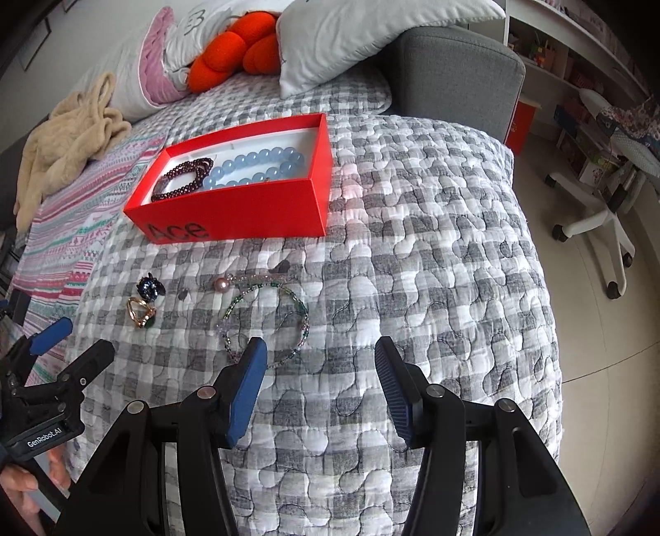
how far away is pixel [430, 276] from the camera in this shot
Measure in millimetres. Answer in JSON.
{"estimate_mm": 163}

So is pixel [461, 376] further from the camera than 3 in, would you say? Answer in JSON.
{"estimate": true}

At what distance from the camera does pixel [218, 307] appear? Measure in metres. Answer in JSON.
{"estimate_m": 0.17}

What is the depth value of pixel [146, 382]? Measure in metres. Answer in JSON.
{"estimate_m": 0.15}

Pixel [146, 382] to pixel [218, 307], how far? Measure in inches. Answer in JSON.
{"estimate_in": 3}

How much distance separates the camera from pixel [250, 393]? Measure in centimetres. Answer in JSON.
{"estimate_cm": 9}

